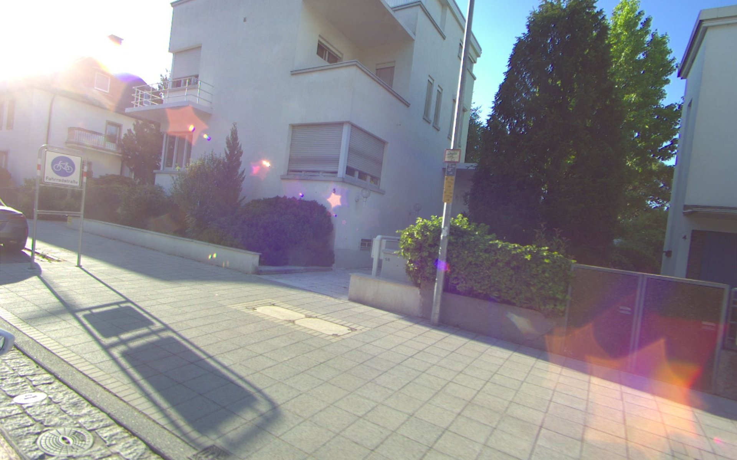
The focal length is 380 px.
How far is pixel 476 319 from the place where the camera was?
586 centimetres

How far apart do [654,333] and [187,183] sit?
12.4 meters

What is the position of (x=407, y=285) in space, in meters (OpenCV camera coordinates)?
(0.66, 0.77, 6.70)

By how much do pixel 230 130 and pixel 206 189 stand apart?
115 inches

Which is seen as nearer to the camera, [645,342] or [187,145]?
[645,342]

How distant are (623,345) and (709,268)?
25.5 feet

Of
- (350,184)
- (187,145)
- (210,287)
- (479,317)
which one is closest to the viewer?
(479,317)

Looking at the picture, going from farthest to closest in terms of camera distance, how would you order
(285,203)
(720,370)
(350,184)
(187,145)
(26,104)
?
(26,104)
(187,145)
(350,184)
(285,203)
(720,370)

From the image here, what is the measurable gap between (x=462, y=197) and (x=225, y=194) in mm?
11748

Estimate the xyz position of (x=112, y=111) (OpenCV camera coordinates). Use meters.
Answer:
(-19.09, -9.22, 28.09)

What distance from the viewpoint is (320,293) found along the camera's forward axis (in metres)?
7.49

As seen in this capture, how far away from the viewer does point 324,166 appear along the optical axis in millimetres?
11618

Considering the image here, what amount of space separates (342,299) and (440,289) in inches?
78.9

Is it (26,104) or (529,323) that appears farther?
(26,104)

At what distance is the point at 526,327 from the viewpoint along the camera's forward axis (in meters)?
5.50

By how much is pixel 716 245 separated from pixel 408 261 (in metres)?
9.20

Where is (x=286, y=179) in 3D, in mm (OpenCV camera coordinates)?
(-2689, -1882, 12191)

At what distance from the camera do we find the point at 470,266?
583cm

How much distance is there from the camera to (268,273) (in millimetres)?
8890

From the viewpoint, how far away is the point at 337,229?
11.2 m

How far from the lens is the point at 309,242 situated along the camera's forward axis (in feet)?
33.4

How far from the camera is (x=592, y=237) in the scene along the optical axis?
29.9 feet

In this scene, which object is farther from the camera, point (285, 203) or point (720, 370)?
point (285, 203)
